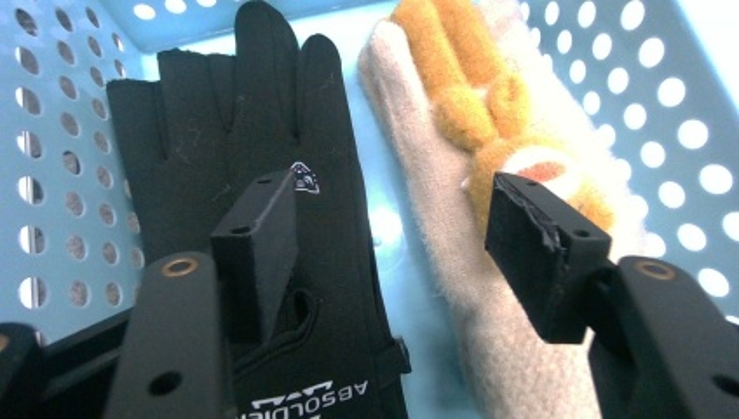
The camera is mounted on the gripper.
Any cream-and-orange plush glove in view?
Yes.

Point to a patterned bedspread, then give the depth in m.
The camera can't see the patterned bedspread from here.

